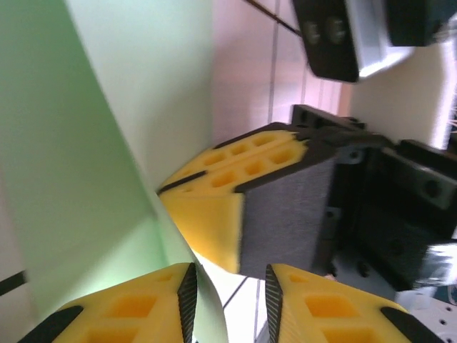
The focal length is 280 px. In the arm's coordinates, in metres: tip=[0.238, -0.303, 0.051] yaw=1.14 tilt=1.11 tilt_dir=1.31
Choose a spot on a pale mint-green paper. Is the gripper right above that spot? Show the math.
Pale mint-green paper: pixel (93, 231)
Where the gripper would land: (135, 244)
Offset right in the image ≈ -0.017 m
Offset up in the image ≈ 0.014 m
Image right, in the arm's axes = (cos(yaw), sin(yaw)) = (cos(1.14), sin(1.14)) = (0.418, 0.909)
Image up, in the arm's axes = (-sin(yaw), cos(yaw)) = (-0.909, 0.418)
Move = offset right × image right + offset up × image up = -0.017 × (0.418, 0.909) + 0.014 × (-0.909, 0.418) = (-0.020, -0.010) m
Target = tip + move = (0.238, -0.303) + (-0.020, -0.010) = (0.218, -0.313) m
Length of the move = √((-0.020)² + (-0.010)²) = 0.022 m
Lined up (within 0.02 m)? 0.022 ≥ 0.02, so no
